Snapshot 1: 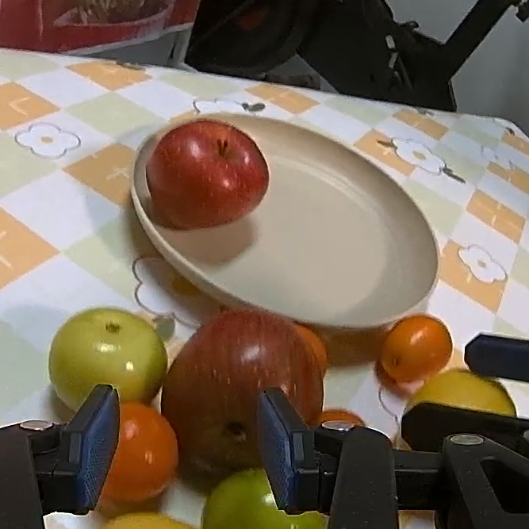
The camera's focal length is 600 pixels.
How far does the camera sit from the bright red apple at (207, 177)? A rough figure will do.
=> 31 cm.
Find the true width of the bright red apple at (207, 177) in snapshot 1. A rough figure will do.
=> 7 cm, roughly.
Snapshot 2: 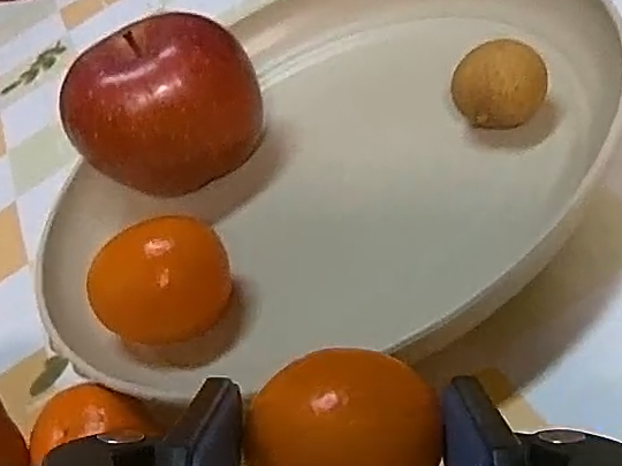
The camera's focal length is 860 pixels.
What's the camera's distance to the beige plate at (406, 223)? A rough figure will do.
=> 25 cm, roughly.
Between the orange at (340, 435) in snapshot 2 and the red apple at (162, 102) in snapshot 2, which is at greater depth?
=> The red apple, it's more distant.
